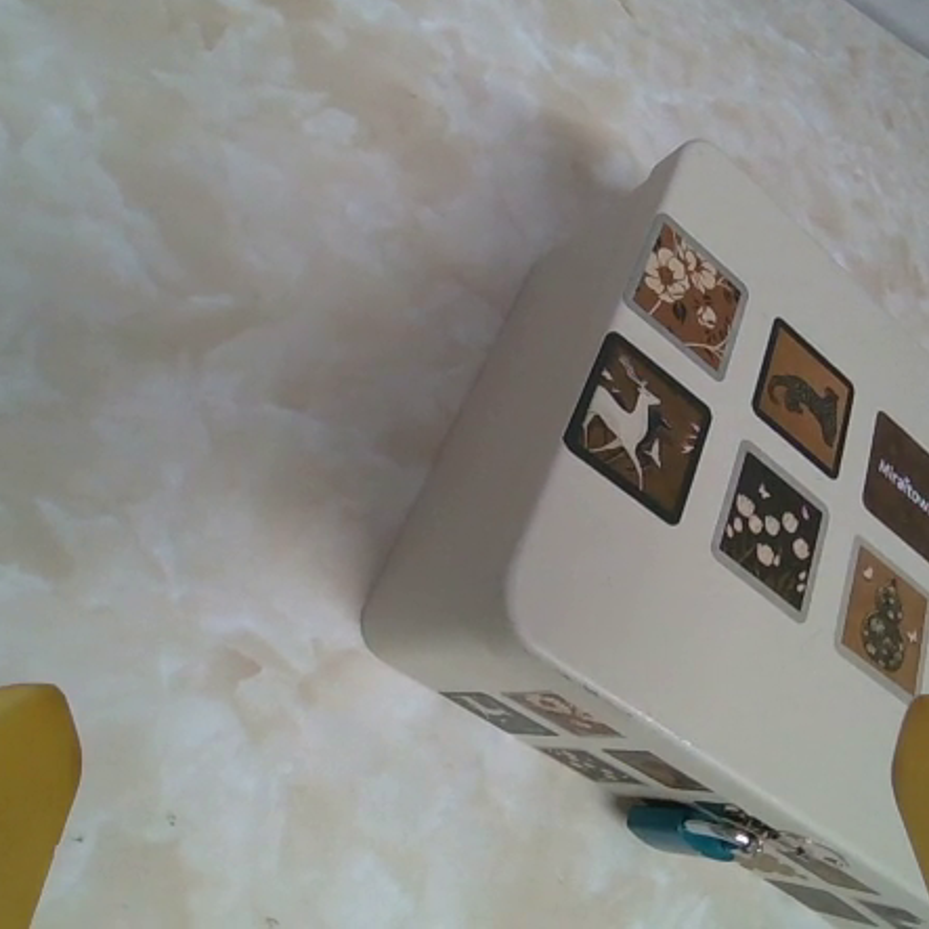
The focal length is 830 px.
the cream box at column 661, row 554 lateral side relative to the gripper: right
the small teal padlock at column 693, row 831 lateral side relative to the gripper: right
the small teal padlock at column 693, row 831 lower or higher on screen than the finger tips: lower
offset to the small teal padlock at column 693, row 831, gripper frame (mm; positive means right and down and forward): [62, 141, 98]
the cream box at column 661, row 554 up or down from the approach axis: down
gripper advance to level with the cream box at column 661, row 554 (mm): 101
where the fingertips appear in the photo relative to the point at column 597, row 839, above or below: above
